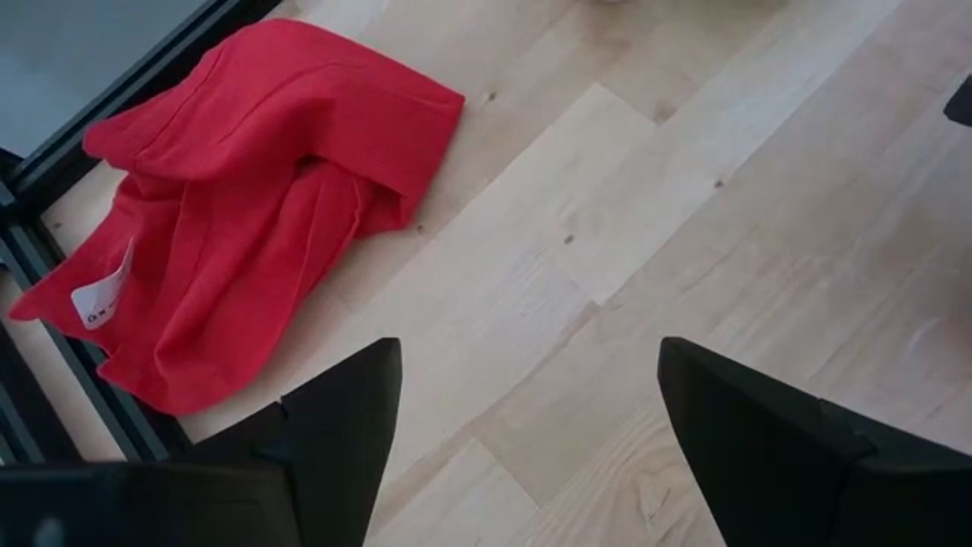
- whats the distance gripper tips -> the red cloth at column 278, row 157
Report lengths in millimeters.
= 210
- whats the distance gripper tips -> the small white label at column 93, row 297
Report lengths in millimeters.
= 266
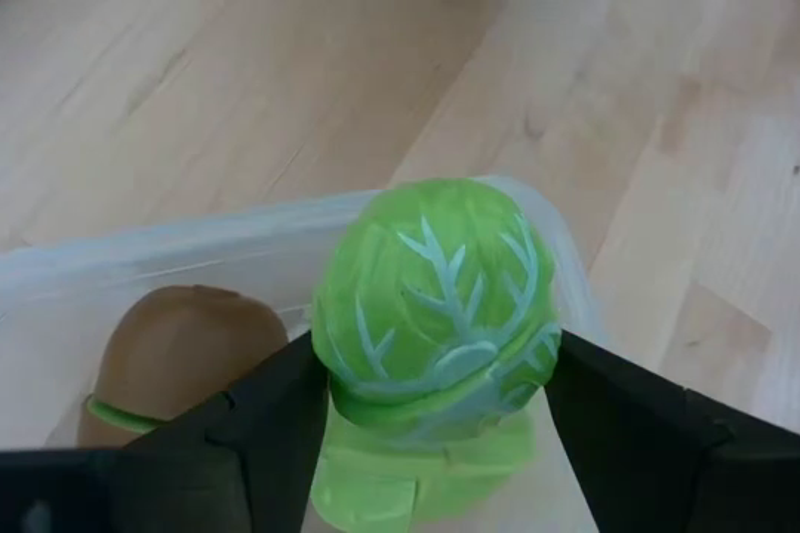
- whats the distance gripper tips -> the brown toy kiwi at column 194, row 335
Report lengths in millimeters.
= 60
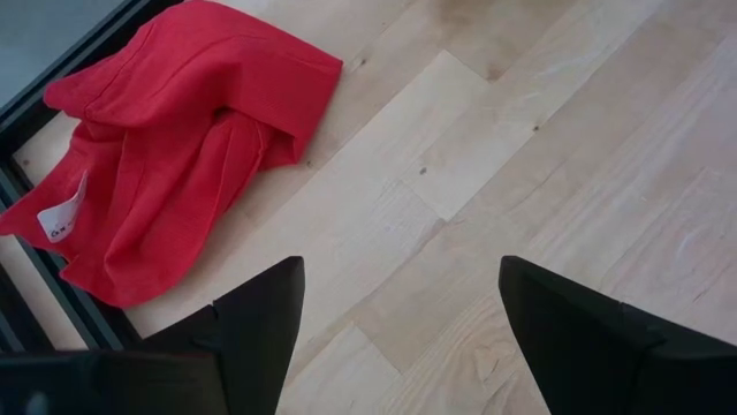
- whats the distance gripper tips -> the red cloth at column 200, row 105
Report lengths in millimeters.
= 212
